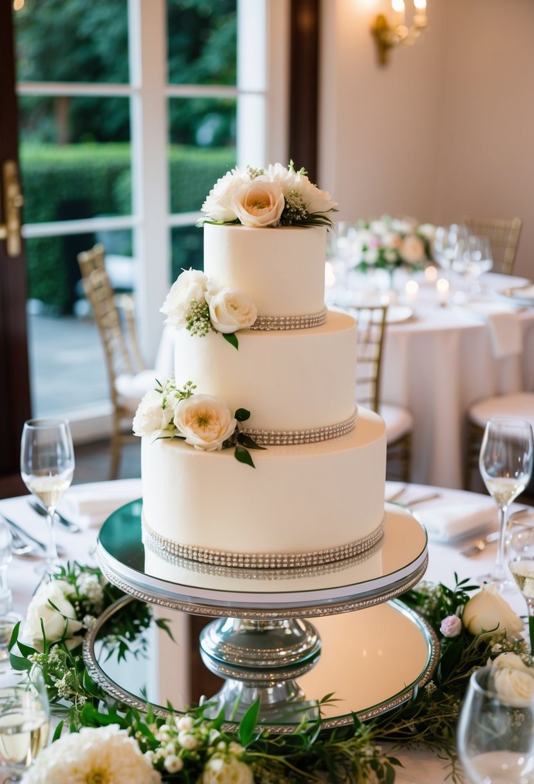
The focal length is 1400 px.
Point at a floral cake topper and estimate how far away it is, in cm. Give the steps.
Location: (268, 198)
Edges: (207, 196), (334, 202)
Apparent span = √((334 - 207)² + (202 - 196)²) = 127 px
True span ≈ 14.7 cm
Distance from the camera = focal length × true span / apparent span = 1400 × 14.7 / 127 = 162.0 cm
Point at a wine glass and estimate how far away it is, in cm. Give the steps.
Location: (47, 470)
Edges: (46, 418), (51, 570)
Apparent span = √((51 - 46)² + (570 - 418)²) = 152 px
True span ≈ 20.3 cm
Distance from the camera = focal length × true span / apparent span = 1400 × 20.3 / 152 = 187.0 cm
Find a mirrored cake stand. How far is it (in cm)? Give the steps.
Location: (275, 627)
Edges: (102, 617), (435, 636)
Apparent span = √((435 - 102)² + (636 - 617)²) = 334 px
True span ≈ 38.5 cm
Distance from the camera = focal length × true span / apparent span = 1400 × 38.5 / 334 = 161.4 cm
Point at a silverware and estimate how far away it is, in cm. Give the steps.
Location: (58, 516)
Edges: (28, 501), (79, 529)
Apparent span = √((79 - 28)² + (529 - 501)²) = 58 px
True span ≈ 8.5 cm
Distance from the camera = focal length × true span / apparent span = 1400 × 8.5 / 58 = 205.2 cm
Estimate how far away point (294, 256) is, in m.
1.626
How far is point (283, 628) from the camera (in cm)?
170.4
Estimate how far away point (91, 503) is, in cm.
206.3
